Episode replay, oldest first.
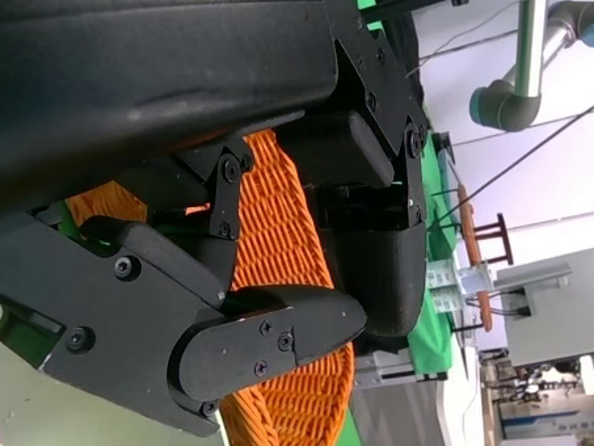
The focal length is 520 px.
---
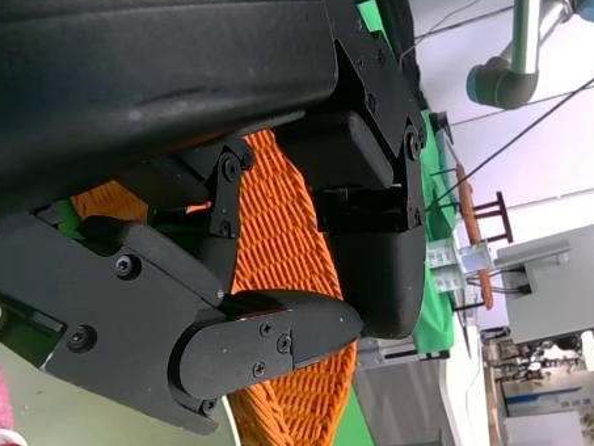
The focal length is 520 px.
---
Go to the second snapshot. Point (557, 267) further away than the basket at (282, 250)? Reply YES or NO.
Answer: YES
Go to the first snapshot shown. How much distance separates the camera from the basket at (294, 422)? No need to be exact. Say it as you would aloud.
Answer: thirty-nine centimetres
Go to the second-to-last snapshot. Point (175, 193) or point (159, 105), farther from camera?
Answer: point (175, 193)
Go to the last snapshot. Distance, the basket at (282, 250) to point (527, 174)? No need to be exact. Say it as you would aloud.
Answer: one hundred seventy centimetres
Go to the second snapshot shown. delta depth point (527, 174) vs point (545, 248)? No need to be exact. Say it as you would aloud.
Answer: forty-seven centimetres
